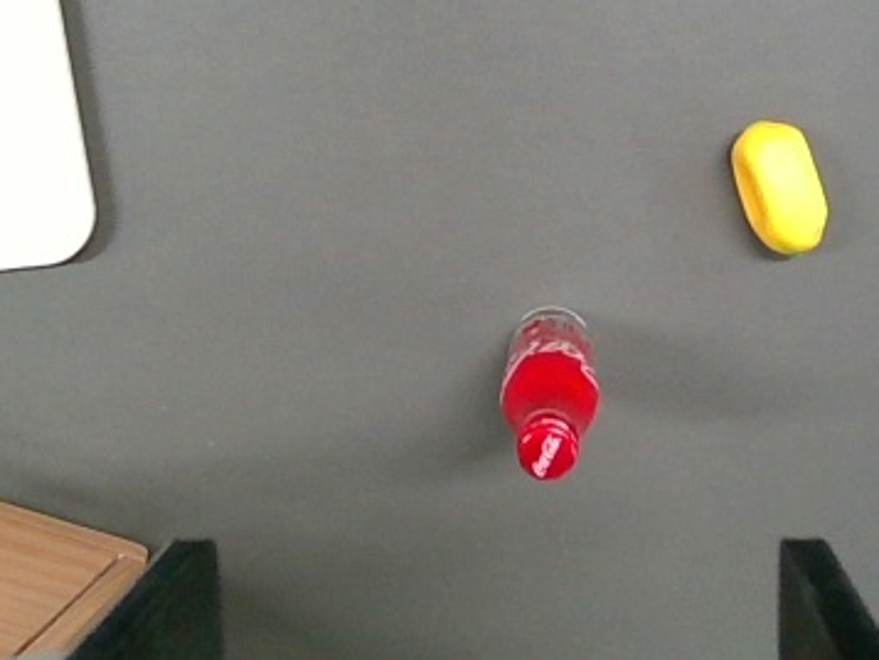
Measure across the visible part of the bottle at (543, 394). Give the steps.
Actual size ≈ 5.2 cm
Opposite edges: (501, 394), (599, 394)
Apparent size = 599 − 501 = 98 px
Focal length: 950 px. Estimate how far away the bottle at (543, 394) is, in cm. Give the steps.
Depth = focal length × actual size / apparent size = 950 × 5.2 / 98 = 50.4 cm
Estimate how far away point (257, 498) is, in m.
0.628
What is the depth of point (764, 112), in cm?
60.2
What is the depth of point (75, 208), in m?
0.599
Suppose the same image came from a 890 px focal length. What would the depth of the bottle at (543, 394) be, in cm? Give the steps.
Depth = focal length × actual size / apparent size = 890 × 5.2 / 98 = 47.2 cm
